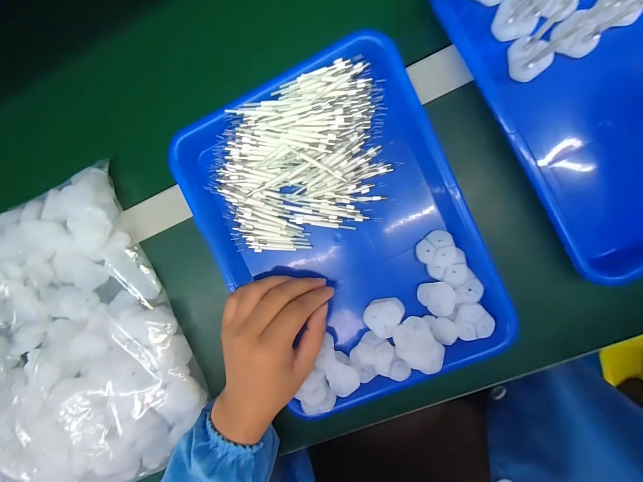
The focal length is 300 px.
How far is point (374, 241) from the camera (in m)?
0.29
